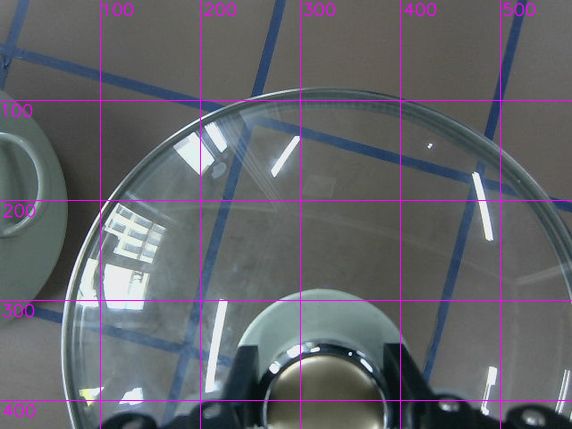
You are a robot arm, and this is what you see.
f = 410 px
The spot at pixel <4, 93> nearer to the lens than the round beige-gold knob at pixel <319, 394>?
No
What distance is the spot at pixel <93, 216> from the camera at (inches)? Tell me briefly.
15.7 inches from the camera.
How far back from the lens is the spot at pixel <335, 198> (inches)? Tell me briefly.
Depth: 14.7 inches.
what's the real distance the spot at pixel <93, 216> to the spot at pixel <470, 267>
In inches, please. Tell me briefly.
Looks like 14.5 inches.
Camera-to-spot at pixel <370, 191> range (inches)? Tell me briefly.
15.6 inches, roughly.
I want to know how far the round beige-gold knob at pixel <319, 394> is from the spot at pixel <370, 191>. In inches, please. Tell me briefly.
Looks like 11.1 inches.
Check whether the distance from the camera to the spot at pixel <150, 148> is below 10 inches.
No
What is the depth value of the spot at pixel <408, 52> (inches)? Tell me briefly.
16.2 inches, roughly.
